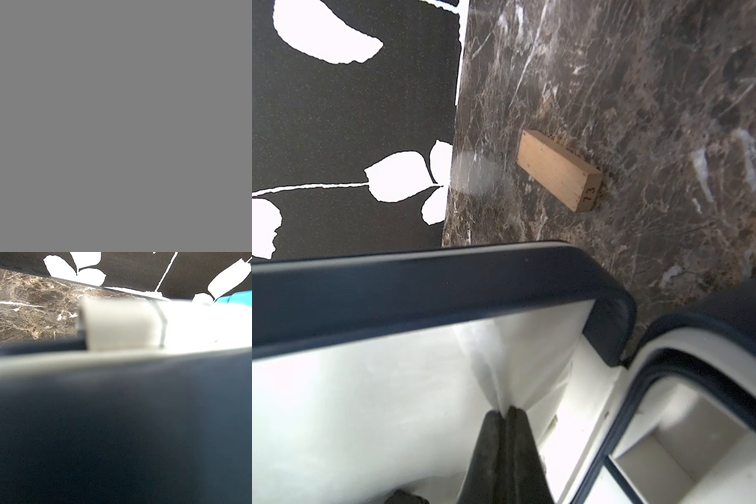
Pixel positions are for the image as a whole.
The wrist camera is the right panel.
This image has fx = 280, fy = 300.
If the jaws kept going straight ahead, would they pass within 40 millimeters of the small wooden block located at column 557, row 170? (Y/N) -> N
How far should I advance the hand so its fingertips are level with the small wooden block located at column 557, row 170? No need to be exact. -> Looks like 5 inches.
